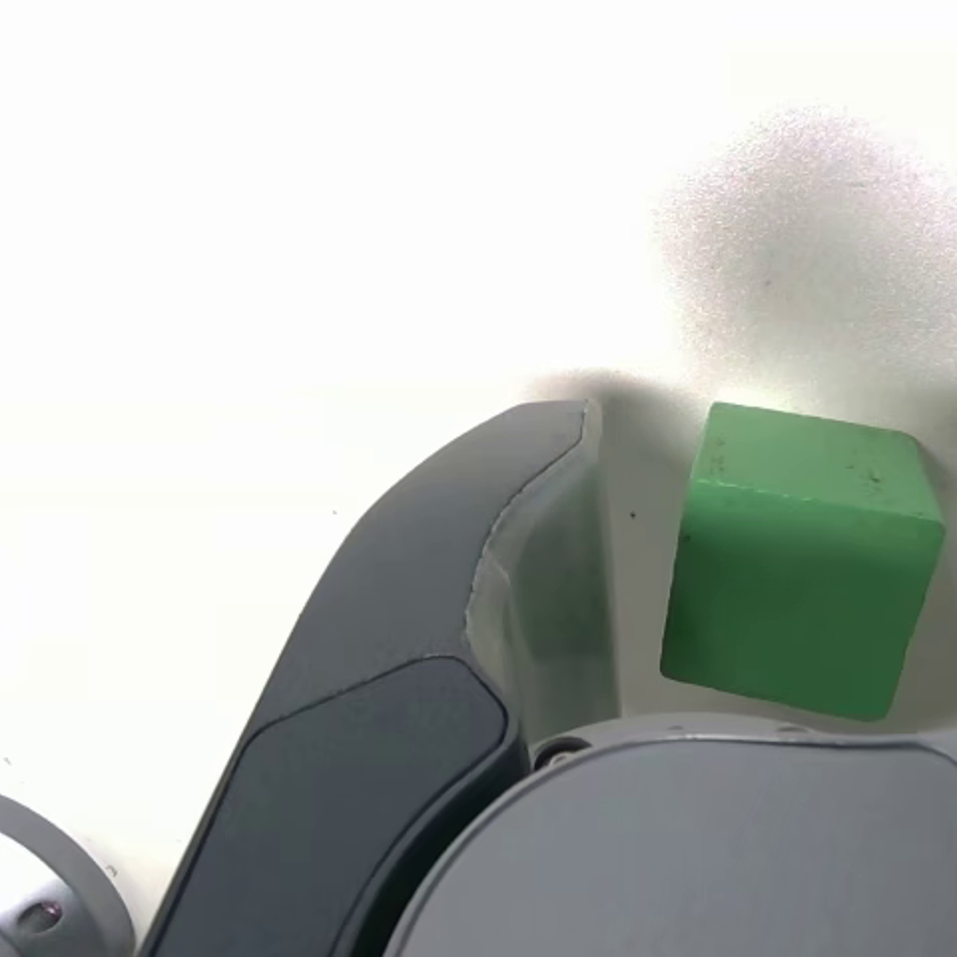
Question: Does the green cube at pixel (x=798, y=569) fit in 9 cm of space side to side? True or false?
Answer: true

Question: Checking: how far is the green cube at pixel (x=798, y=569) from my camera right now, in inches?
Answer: It's about 4.9 in away.

